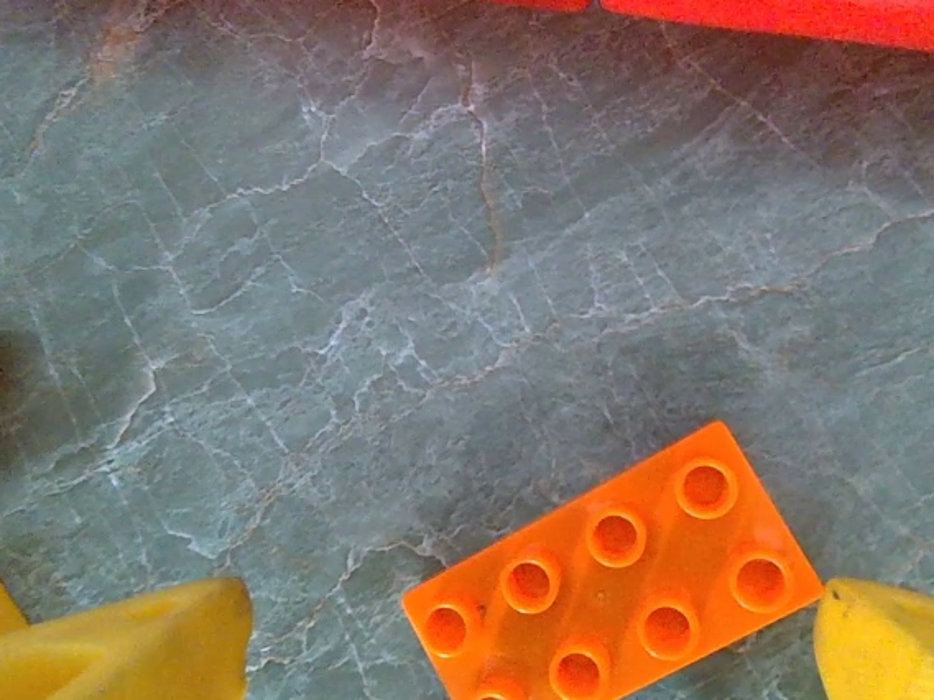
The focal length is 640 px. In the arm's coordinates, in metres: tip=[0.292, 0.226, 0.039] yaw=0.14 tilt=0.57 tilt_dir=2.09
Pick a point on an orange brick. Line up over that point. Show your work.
Orange brick: at (612, 580)
Spot straight below the gripper: (549, 592)
Gap right in the picture ≈ 0.009 m
Gap up in the picture ≈ 0.003 m
Picture right, in the arm's axes = (cos(yaw), sin(yaw)) = (cos(0.14), sin(0.14)) = (0.990, 0.140)
Picture up, in the arm's axes = (-sin(yaw), cos(yaw)) = (-0.140, 0.990)
Move = gap right · picture right + gap up · picture up = 0.009 · (0.990, 0.140) + 0.003 · (-0.140, 0.990) = (0.008, 0.004) m
Target = tip + move = (0.292, 0.226) + (0.008, 0.004) = (0.300, 0.230) m
Length of the move = √(0.008² + 0.004²) = 0.009 m
Lined up to begin with (within 0.02 m)? 0.009 < 0.02, so yes
